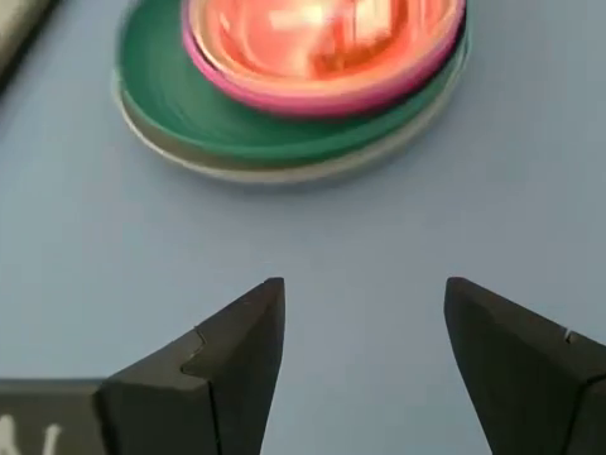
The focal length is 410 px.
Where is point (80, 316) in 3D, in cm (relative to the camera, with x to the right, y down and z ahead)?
(-14.1, 5.6, 26.5)

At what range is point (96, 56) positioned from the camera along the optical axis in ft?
1.23

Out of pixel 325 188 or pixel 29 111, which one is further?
pixel 29 111

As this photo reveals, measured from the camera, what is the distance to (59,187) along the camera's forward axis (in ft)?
1.04

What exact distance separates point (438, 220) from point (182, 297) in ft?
0.54

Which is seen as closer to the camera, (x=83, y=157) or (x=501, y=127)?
(x=501, y=127)

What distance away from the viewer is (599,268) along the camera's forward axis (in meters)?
0.22

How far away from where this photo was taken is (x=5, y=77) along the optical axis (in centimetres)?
38.2

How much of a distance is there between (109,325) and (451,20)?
0.29m

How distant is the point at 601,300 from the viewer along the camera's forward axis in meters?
0.21

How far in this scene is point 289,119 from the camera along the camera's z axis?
28.2 centimetres

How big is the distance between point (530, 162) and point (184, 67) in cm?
25.7

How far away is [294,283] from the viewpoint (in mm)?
248

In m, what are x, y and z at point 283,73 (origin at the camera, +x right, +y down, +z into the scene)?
(-0.013, -0.101, 0.271)

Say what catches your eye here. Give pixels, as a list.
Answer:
- wide dark green plate (173,120)

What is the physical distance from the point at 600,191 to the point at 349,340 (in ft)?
0.58

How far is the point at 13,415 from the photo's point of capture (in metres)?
0.04

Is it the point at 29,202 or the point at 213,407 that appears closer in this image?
the point at 213,407
